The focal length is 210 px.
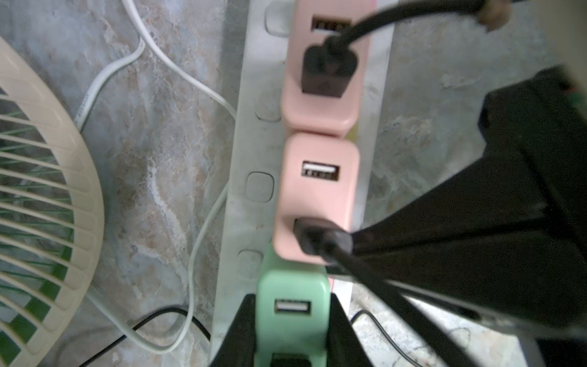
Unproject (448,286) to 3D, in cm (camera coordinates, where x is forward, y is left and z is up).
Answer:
(5.7, -4.4, -2.6)

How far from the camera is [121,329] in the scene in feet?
0.505

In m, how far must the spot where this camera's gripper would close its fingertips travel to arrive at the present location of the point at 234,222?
0.050

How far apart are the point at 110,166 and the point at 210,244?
90mm

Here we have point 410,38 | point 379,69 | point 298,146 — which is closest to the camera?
point 298,146

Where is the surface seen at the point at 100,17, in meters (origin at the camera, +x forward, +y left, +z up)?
(0.143, 0.132, 0.110)

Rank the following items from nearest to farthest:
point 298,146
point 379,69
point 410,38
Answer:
point 298,146 → point 379,69 → point 410,38

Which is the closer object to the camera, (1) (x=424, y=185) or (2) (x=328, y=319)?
(2) (x=328, y=319)

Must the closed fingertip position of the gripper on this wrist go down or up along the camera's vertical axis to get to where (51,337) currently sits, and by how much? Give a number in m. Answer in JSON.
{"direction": "down", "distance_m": 0.032}

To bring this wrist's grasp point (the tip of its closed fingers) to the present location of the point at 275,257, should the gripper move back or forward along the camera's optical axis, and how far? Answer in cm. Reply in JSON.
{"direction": "back", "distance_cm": 1.8}

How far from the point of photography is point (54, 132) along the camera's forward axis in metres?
0.104

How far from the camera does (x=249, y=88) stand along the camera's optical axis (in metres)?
0.112

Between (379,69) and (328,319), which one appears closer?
(328,319)

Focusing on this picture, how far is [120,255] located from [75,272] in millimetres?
32

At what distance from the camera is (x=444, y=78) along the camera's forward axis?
13.4cm

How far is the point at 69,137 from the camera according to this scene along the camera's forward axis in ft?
0.358

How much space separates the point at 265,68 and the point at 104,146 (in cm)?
13.1

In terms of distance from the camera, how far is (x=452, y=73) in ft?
0.438

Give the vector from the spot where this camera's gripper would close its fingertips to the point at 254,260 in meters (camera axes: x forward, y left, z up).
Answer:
(0.022, 0.021, 0.011)

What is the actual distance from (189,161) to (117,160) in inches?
2.10

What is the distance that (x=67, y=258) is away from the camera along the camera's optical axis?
11.8cm

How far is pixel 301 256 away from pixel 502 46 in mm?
180

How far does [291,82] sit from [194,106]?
0.104 metres

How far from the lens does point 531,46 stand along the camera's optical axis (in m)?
0.130

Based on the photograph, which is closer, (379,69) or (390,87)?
(379,69)

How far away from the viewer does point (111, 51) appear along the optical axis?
14.4 centimetres

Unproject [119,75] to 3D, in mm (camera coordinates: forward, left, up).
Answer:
(145, 120, 73)
